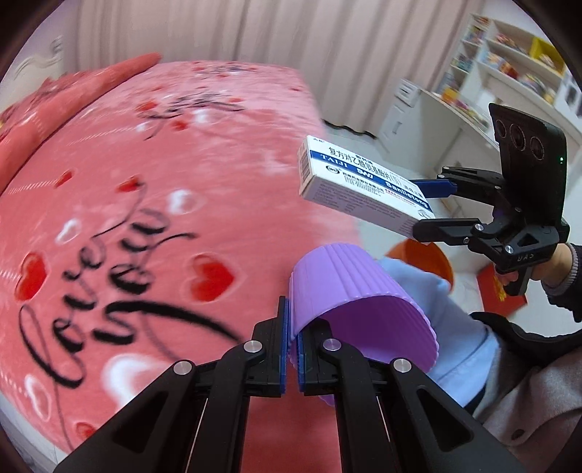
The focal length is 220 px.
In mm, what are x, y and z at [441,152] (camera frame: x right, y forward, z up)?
(1327, 1486, 861)

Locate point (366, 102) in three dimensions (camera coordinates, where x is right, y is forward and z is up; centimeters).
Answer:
(67.5, 154.9, 128.8)

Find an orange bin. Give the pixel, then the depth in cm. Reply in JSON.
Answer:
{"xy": [422, 258], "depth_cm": 65.2}

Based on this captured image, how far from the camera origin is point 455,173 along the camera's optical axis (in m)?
0.172

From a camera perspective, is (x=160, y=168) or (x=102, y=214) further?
(x=160, y=168)

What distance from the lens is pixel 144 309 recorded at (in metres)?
0.189

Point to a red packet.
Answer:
(502, 291)

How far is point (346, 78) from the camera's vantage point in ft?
4.528

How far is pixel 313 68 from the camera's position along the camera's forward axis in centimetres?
132.2

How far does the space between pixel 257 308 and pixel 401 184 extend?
0.172m

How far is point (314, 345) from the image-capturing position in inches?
3.08

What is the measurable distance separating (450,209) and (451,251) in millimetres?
529

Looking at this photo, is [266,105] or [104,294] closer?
[104,294]

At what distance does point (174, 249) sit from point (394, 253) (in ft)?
1.773

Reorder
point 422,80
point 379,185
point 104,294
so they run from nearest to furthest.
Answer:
point 379,185
point 104,294
point 422,80

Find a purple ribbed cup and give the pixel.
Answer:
(349, 302)

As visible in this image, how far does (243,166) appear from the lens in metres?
0.344

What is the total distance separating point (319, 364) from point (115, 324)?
217mm

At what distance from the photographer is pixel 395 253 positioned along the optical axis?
57.0cm

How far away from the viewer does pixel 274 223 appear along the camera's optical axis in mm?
285
